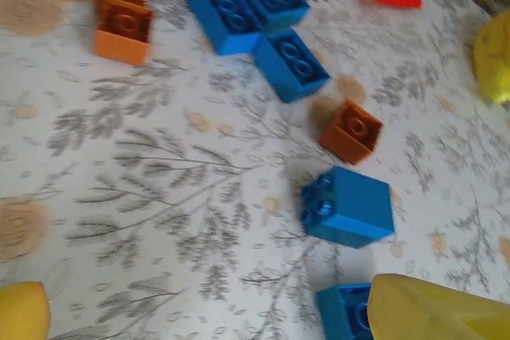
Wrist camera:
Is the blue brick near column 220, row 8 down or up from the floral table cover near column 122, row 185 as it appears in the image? up
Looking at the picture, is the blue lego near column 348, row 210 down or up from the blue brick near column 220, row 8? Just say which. down
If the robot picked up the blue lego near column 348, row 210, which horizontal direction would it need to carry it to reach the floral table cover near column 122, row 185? left
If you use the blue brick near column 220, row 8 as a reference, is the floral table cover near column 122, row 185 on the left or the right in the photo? left
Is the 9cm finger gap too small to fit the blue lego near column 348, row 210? nope
